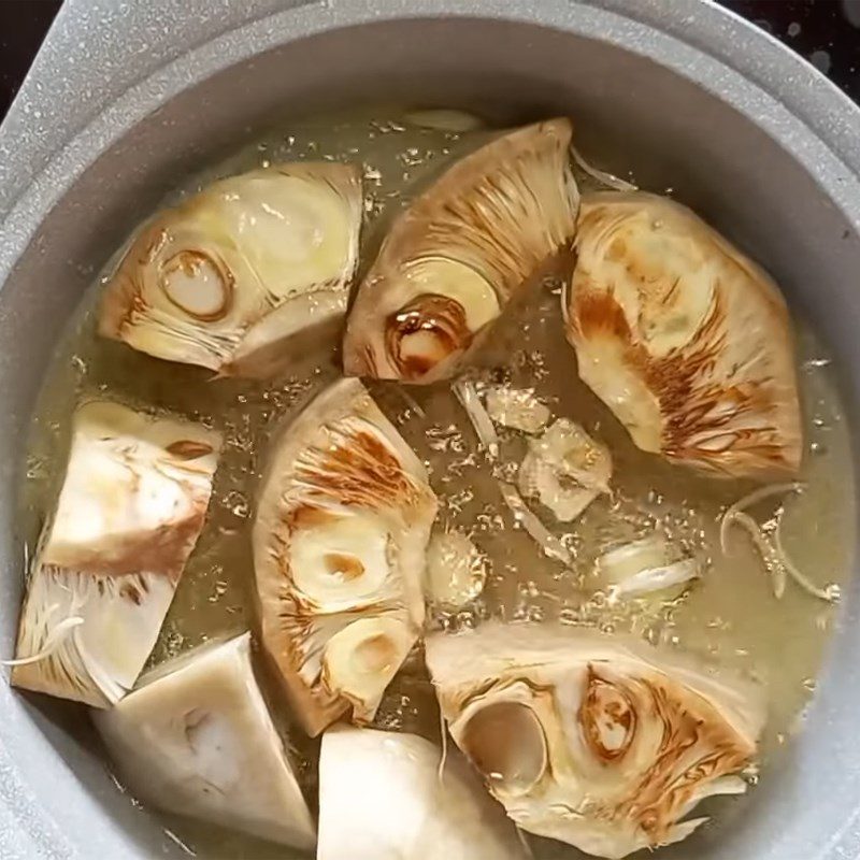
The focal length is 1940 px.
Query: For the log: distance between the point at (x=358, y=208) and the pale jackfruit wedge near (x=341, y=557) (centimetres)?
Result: Approx. 8.4 centimetres.
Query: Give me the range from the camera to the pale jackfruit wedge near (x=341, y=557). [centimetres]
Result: Approx. 46.1 centimetres.
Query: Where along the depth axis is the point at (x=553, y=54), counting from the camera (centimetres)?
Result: Approx. 45.0 centimetres.
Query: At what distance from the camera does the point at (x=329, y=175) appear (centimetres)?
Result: Approx. 46.7 centimetres.
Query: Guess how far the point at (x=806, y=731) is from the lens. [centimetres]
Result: Approx. 48.1 centimetres.
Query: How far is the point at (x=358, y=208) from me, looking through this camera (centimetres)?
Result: Approx. 46.8 centimetres.
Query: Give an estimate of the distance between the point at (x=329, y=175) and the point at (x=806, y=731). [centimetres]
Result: Approx. 18.0 centimetres.
